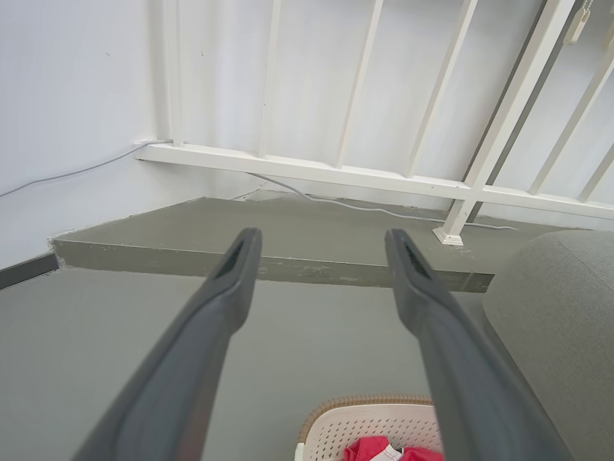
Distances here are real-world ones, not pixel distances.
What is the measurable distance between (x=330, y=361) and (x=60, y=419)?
1.472 ft

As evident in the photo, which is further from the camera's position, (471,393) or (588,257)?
(588,257)

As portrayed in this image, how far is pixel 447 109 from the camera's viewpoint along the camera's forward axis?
953mm

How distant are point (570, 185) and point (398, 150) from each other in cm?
60.3

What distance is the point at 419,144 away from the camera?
758 millimetres

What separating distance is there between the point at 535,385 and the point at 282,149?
2.758 ft

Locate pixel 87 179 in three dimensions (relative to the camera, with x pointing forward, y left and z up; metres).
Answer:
(0.645, 0.457, 0.106)

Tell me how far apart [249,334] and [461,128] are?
898 mm

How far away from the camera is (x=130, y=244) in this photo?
2.256ft

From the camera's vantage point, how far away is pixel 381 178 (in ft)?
2.579

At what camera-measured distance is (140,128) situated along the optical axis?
26.53 inches

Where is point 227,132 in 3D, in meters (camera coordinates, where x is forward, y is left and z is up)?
(0.851, 0.217, 0.269)

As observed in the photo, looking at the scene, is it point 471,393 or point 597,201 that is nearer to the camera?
point 471,393

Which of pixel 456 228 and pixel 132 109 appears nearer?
pixel 132 109

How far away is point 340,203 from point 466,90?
525 millimetres

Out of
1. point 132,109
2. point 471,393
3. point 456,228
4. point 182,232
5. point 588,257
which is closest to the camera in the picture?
point 471,393

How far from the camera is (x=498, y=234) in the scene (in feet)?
3.374

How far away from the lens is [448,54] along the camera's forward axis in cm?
65.4

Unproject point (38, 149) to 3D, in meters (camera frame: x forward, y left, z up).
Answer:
(0.550, 0.486, 0.146)

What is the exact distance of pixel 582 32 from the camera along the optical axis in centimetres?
78.1

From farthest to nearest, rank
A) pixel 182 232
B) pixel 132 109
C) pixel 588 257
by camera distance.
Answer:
1. pixel 182 232
2. pixel 132 109
3. pixel 588 257

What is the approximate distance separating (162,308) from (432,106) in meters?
0.743

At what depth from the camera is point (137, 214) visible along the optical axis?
0.779 metres
